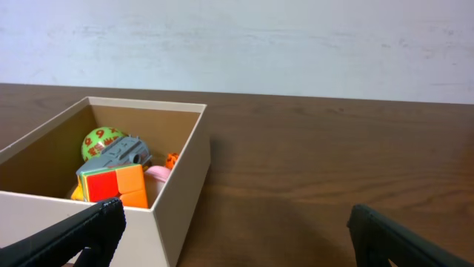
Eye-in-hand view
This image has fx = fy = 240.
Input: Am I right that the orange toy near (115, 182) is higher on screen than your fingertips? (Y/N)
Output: Y.
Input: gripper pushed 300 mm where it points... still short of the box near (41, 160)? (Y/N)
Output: N
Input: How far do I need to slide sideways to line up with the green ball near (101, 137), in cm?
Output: About 18.6 cm left.
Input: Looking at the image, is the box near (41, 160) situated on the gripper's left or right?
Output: Left for the box near (41, 160).
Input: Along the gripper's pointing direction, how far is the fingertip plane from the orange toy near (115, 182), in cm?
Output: About 10.9 cm along the axis.
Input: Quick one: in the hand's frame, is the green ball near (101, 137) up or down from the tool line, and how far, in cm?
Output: You'd move 7.2 cm down.
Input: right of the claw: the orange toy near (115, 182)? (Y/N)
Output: N
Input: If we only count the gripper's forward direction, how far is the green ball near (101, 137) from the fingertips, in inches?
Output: Something like 8.8 in.
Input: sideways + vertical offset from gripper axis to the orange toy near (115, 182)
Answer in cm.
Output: Shift 11.0 cm left and 6.2 cm down.
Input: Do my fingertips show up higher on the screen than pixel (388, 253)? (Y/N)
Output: Y.
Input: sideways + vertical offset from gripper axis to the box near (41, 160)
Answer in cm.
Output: It's 23.1 cm left and 7.7 cm down.
